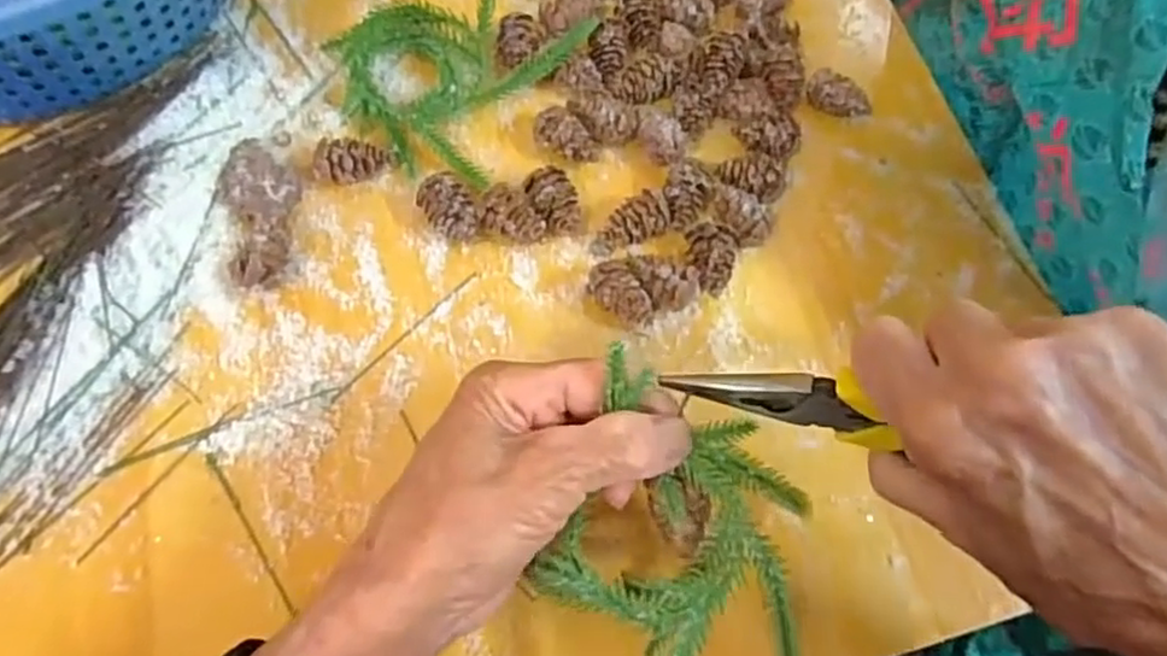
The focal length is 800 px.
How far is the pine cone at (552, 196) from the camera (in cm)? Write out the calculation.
Edges: (541, 167), (567, 234)
Actual size ≈ 3.4 cm
Apparent size = √((567 − 541)² + (234 − 167)²) = 72 px
Distance from the camera = focal length × actual size ÷ apparent size = 800 × 3.4 ÷ 72 = 37.8 cm
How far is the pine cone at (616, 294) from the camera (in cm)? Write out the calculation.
Edges: (595, 264), (645, 325)
Actual size ≈ 3.6 cm
Apparent size = √((645 − 595)² + (325 − 264)²) = 79 px
Distance from the camera = focal length × actual size ÷ apparent size = 800 × 3.6 ÷ 79 = 36.5 cm
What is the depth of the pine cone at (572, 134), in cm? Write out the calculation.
Edges: (542, 110), (591, 162)
Actual size ≈ 3.6 cm
Apparent size = √((591 − 542)² + (162 − 110)²) = 71 px
Distance from the camera = focal length × actual size ÷ apparent size = 800 × 3.6 ÷ 71 = 40.6 cm
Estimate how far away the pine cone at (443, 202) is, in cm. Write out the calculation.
Edges: (447, 172), (447, 240)
Actual size ≈ 3.2 cm
Apparent size = 240 − 172 = 68 px
Distance from the camera = focal length × actual size ÷ apparent size = 800 × 3.2 ÷ 68 = 37.6 cm
